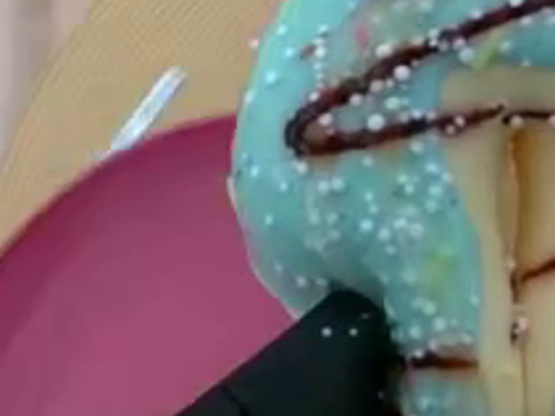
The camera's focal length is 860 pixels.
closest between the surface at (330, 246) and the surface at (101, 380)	the surface at (330, 246)
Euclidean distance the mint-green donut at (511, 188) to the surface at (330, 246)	0.021 m
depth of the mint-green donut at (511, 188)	0.088 m
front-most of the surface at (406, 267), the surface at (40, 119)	the surface at (406, 267)
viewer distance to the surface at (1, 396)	0.291 m
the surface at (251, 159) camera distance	0.102 m
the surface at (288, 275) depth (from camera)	0.102 m
